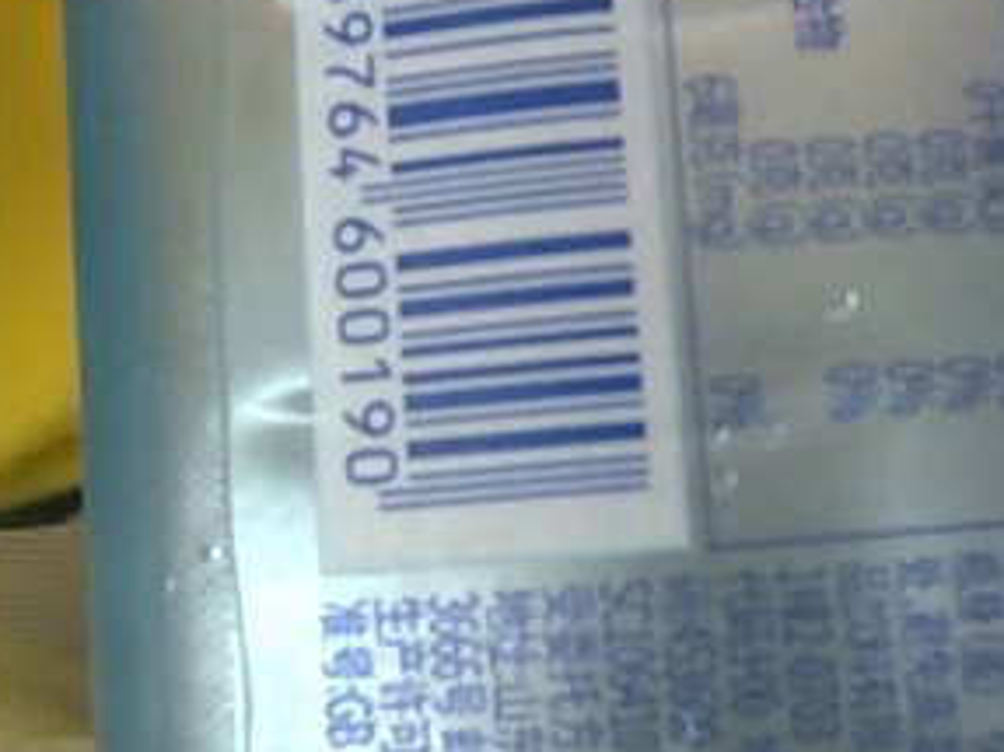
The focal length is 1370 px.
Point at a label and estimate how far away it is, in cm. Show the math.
Position in the image: (484, 169)
Edges: (306, 170), (659, 146)
Size in pixels = √((659 - 306)² + (170 - 146)²) = 354 px
True size ≈ 1.5 cm
Depth = focal length · true size / size in pixels = 1370 · 1.5 / 354 = 5.8 cm
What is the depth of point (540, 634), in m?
0.06
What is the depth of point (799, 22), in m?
0.06
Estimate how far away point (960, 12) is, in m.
0.06
